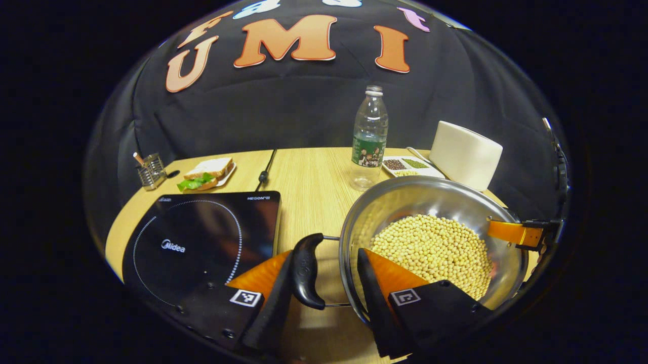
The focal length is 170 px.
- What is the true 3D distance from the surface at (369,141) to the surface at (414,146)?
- 45.1 cm
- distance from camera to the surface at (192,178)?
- 29.2 cm
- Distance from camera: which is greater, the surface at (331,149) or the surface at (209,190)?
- the surface at (331,149)
